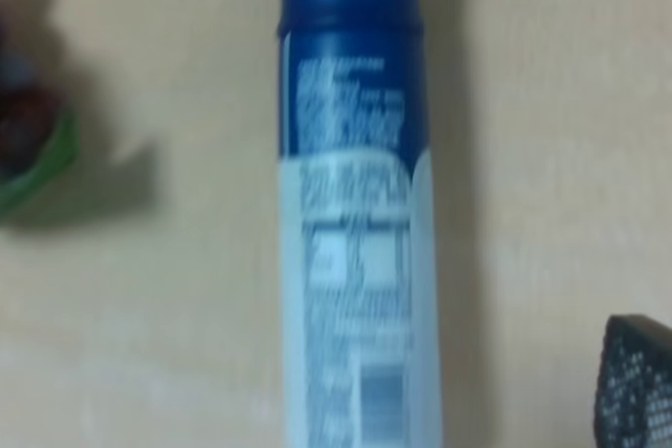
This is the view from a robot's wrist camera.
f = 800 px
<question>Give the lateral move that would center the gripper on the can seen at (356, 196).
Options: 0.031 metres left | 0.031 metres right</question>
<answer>0.031 metres right</answer>
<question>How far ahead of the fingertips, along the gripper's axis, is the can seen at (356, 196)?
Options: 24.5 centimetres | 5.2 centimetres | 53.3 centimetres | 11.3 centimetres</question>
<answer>11.3 centimetres</answer>
